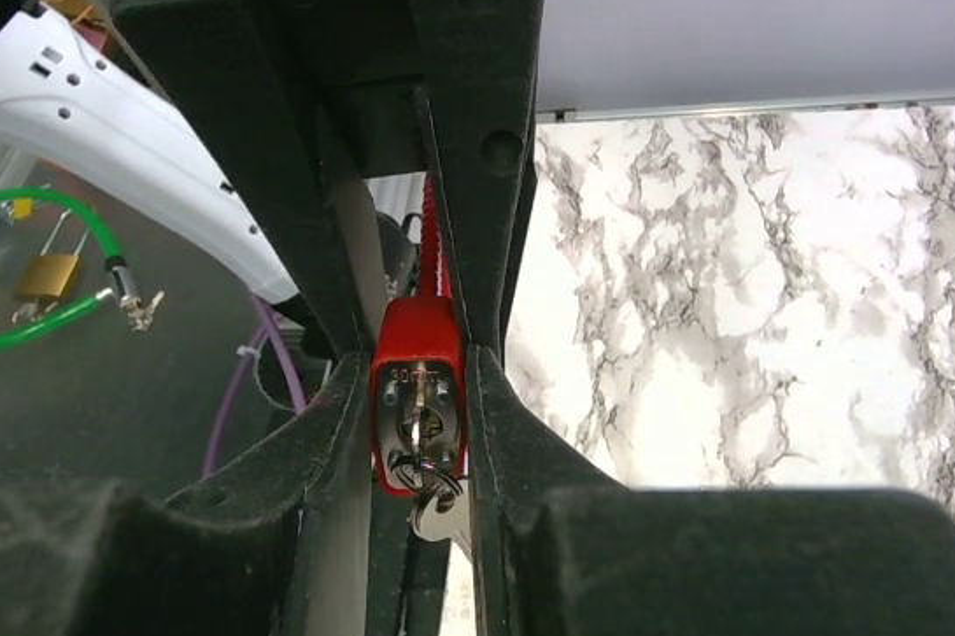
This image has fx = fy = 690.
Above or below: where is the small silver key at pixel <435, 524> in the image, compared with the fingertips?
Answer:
below
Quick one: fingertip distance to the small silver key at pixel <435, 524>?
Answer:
0.034 m
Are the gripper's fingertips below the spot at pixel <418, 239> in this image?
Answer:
yes
